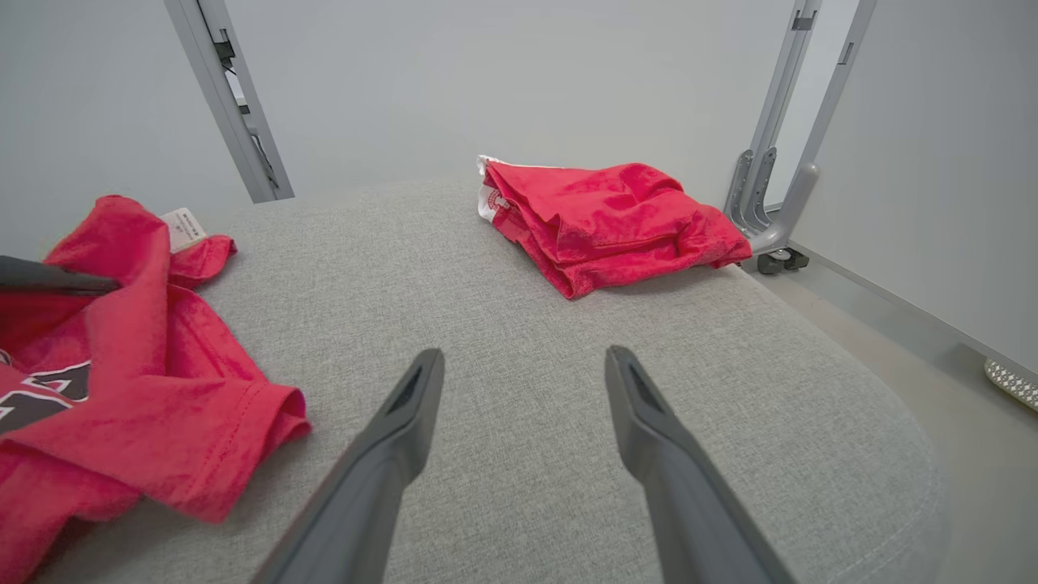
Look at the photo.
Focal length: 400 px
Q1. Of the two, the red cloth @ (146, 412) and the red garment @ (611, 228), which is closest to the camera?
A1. The red cloth

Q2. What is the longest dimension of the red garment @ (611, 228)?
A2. 19.2 cm

